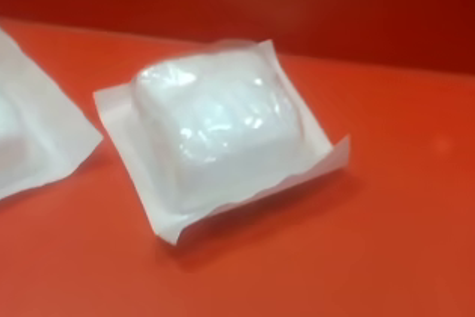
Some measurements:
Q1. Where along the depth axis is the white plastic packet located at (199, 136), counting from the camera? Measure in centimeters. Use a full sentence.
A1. From the lens, the white plastic packet located at (199, 136) is about 30.1 cm away.

